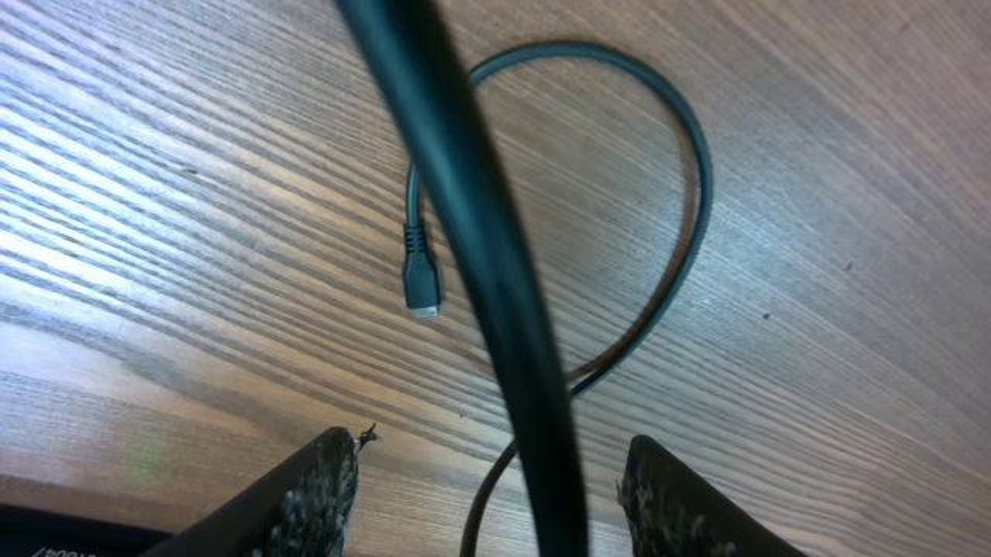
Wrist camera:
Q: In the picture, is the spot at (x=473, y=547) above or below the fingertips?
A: In the picture, the spot at (x=473, y=547) is below the fingertips.
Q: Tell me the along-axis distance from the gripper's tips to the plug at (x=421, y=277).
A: Estimated 124 millimeters.
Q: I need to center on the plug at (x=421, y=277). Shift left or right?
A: Left, I think.
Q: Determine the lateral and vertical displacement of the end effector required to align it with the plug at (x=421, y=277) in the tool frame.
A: Shift 32 millimeters to the left and 22 millimeters down.
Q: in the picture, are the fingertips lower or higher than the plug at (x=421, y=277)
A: The fingertips are lower in the picture.
